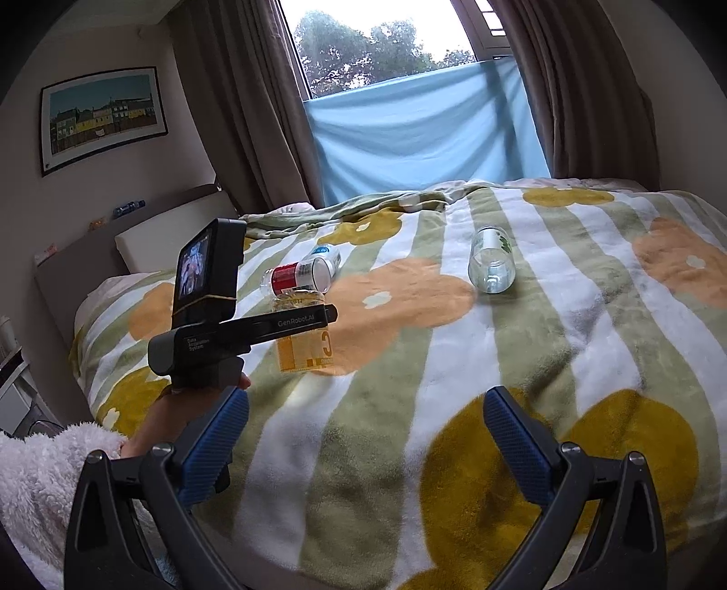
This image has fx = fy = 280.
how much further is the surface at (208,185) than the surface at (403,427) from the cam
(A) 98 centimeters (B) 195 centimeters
A
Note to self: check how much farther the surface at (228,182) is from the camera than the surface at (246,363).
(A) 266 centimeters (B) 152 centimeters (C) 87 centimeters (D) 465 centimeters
C
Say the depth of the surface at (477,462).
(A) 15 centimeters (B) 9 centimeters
A
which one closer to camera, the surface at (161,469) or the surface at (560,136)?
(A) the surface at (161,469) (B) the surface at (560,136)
A
